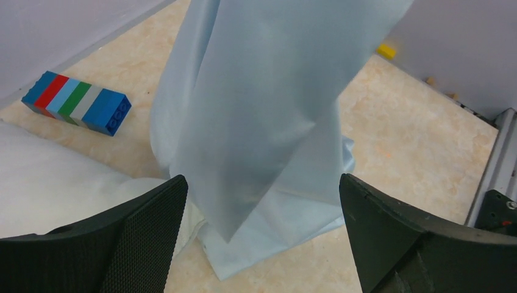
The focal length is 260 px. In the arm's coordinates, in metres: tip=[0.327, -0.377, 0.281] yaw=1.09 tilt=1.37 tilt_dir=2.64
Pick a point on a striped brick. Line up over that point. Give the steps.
Striped brick: at (75, 102)
Going straight down, the gripper lands at: (258, 195)
Error right in the image ≈ -0.271 m
Error up in the image ≈ 0.198 m
Image right, in the arm's axes = (cos(yaw), sin(yaw)) = (cos(1.09), sin(1.09)) = (0.462, 0.887)
Image up, in the arm's axes = (-sin(yaw), cos(yaw)) = (-0.887, 0.462)
Move = error right × image right + error up × image up = -0.271 × (0.462, 0.887) + 0.198 × (-0.887, 0.462) = (-0.301, -0.149) m
Target = tip + move = (0.327, -0.377) + (-0.301, -0.149) = (0.026, -0.526) m
Length of the move = √((-0.301)² + (-0.149)²) = 0.336 m
Lined up before the move (within 0.02 m)? 0.336 ≥ 0.02, so no
